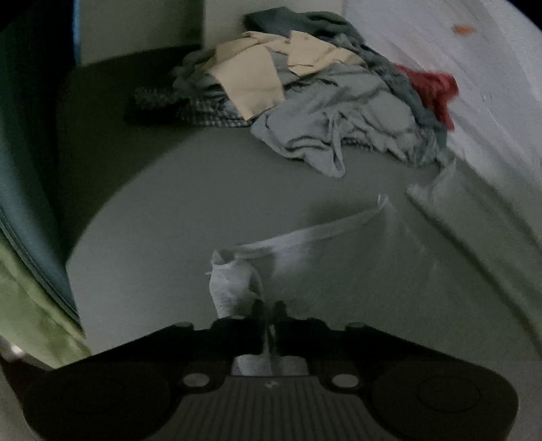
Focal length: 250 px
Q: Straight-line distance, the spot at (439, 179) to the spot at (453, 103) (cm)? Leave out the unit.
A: 30.8
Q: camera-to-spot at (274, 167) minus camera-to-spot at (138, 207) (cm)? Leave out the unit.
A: 6.7
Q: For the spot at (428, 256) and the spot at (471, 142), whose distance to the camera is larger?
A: spot at (471, 142)
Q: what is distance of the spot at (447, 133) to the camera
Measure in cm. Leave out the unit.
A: 49.9
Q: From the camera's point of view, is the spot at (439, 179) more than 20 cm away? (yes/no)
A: yes
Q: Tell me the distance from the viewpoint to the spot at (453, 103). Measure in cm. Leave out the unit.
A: 44.2
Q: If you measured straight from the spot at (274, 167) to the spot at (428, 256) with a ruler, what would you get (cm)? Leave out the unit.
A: 20.7
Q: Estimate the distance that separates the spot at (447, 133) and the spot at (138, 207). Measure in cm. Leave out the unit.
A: 70.1
